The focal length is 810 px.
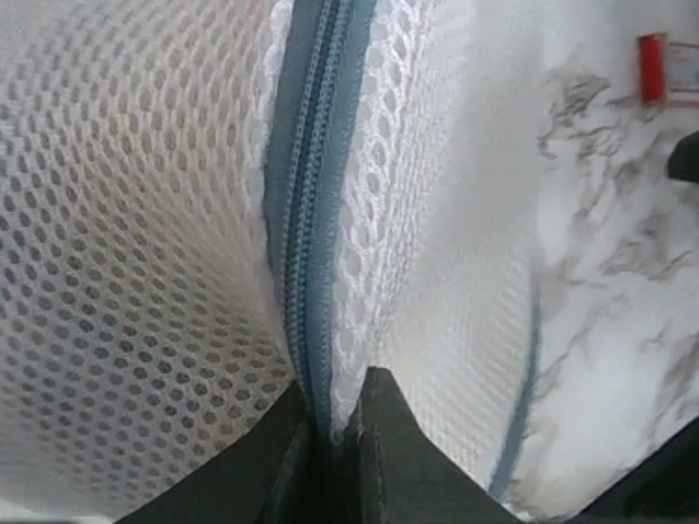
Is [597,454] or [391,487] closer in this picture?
[391,487]

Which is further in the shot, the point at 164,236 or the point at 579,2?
the point at 579,2

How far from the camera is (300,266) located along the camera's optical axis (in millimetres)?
109

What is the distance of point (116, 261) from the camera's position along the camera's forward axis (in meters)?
0.131

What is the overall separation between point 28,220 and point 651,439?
0.403 metres

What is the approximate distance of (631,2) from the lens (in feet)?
1.442

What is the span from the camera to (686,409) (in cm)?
47.1

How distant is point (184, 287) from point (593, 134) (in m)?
0.334

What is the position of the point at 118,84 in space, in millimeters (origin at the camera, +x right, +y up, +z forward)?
(-37, 28, 129)

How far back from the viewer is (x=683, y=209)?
0.470 metres

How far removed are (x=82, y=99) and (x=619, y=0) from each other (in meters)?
0.375

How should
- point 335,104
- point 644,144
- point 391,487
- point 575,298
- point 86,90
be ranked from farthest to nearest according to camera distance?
point 644,144
point 575,298
point 86,90
point 335,104
point 391,487

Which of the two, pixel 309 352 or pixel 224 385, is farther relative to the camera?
pixel 224 385

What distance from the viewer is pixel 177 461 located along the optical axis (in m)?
0.138

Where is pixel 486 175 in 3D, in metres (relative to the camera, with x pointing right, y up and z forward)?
(0.033, 0.021, 0.193)

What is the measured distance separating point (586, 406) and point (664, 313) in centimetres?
8.5

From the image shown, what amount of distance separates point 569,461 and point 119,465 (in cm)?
31.3

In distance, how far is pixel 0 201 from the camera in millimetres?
133

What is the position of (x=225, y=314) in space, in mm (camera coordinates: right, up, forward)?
(-20, -9, 130)

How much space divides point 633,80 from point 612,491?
0.736ft

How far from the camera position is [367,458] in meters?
0.096

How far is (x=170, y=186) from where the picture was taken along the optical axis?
0.126 meters

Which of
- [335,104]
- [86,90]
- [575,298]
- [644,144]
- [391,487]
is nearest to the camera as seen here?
[391,487]
